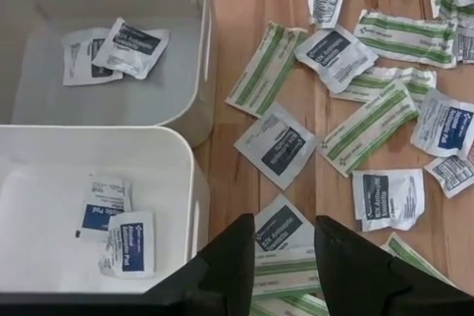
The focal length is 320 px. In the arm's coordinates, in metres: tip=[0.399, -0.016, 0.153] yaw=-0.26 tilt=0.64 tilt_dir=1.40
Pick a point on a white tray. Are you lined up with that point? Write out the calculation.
White tray: pixel (42, 212)
Spot straight below the gripper: (286, 256)
Offset right in the picture: about -0.198 m
Offset up in the picture: about 0.036 m
Picture right, in the arm's axes = (cos(yaw), sin(yaw)) = (cos(-0.26), sin(-0.26)) = (0.966, -0.257)
Picture up, in the arm's axes = (-sin(yaw), cos(yaw)) = (0.257, 0.966)
Move = offset right * picture right + offset up * picture up = -0.198 * (0.966, -0.257) + 0.036 * (0.257, 0.966) = (-0.182, 0.086) m
Goal = tip + move = (0.399, -0.016) + (-0.182, 0.086) = (0.217, 0.070) m
Distance to move = sqrt((-0.182)^2 + 0.086^2) = 0.201 m
Lined up (within 0.02 m)? 0.201 >= 0.02, so no
